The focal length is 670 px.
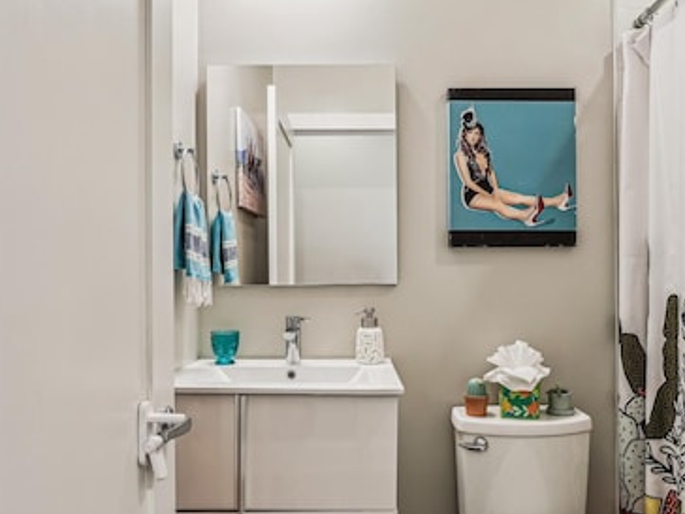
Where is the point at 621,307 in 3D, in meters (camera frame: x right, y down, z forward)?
(0.86, 0.16, 2.02)

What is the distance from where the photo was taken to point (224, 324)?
2.18 meters

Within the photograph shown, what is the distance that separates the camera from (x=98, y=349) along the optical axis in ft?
2.56

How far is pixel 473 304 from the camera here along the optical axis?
215cm

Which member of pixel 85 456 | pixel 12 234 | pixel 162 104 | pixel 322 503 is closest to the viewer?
pixel 12 234

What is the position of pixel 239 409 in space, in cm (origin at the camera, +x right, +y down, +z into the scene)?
(-26, 39, 168)

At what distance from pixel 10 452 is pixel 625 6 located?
221 centimetres

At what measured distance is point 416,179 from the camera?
219cm

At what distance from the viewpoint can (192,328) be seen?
2114 millimetres

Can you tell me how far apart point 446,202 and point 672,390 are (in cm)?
88

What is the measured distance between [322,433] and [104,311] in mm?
987

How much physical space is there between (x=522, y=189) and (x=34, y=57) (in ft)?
5.70

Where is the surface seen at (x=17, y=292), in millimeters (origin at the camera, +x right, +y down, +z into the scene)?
(-289, 33, 603)

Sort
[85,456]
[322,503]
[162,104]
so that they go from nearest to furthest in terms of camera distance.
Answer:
1. [85,456]
2. [162,104]
3. [322,503]

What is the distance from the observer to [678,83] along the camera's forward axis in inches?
68.6

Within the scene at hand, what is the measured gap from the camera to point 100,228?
0.79 metres

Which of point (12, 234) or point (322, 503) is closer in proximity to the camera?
point (12, 234)

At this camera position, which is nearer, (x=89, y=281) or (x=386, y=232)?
(x=89, y=281)

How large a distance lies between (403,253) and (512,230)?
36 cm

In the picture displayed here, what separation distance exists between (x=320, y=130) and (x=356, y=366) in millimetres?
763

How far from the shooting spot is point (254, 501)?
5.49 ft

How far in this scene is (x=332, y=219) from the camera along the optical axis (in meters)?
2.16

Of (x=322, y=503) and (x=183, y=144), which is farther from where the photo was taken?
(x=183, y=144)
